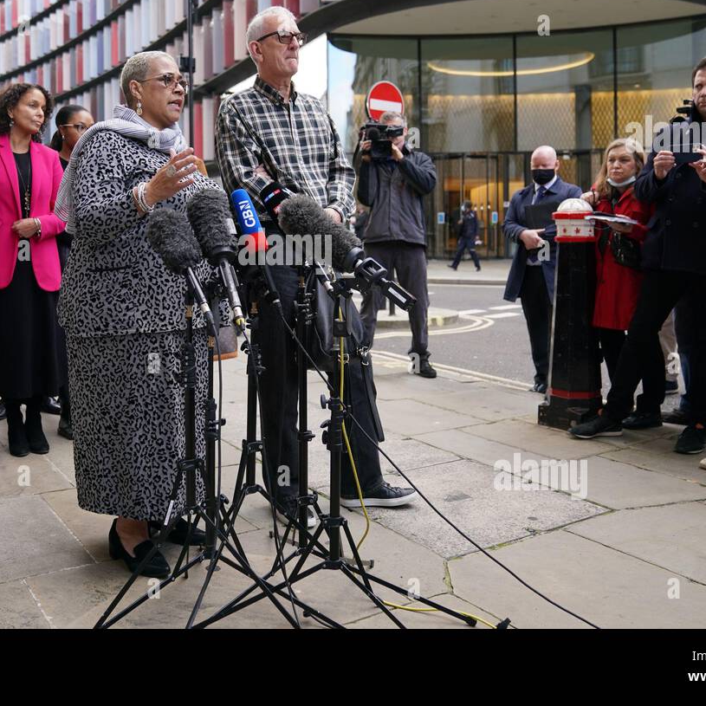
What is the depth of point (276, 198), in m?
3.117
